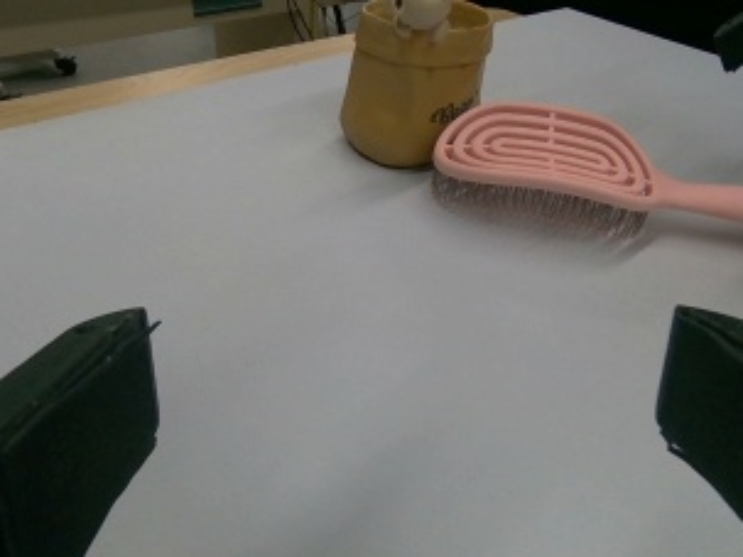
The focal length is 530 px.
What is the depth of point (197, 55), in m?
2.14
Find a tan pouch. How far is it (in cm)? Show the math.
Pixel: (413, 79)
Edge pixels: (352, 69), (479, 93)
Size in pixels = sqrt((479 - 352)^2 + (93 - 69)^2) = 129 px
Real size: about 7.5 cm
Depth = focal length * real size / size in pixels = 530 * 7.5 / 129 = 30.8 cm
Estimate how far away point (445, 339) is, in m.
0.22
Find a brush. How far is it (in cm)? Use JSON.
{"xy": [540, 163], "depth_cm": 28.0}
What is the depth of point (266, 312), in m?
0.22
